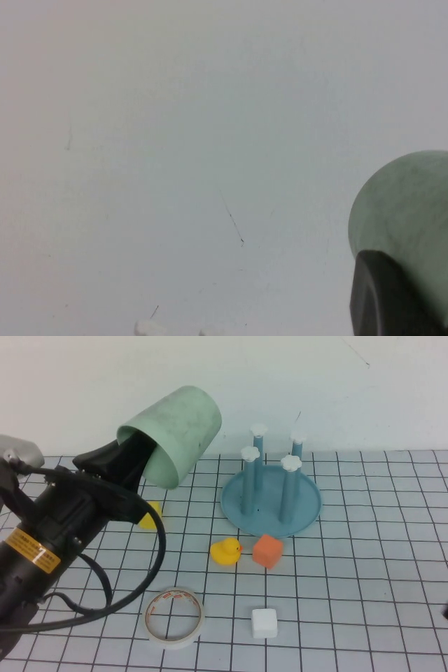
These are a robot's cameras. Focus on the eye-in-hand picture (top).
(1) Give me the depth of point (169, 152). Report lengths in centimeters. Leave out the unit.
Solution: 40.3
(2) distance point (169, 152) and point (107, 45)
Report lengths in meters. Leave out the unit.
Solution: 0.108
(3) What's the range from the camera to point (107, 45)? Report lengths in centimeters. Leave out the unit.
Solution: 38.6
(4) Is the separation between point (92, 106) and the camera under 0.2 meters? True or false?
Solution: false
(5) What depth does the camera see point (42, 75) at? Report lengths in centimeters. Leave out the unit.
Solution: 37.6
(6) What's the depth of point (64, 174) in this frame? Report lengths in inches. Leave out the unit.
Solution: 15.8
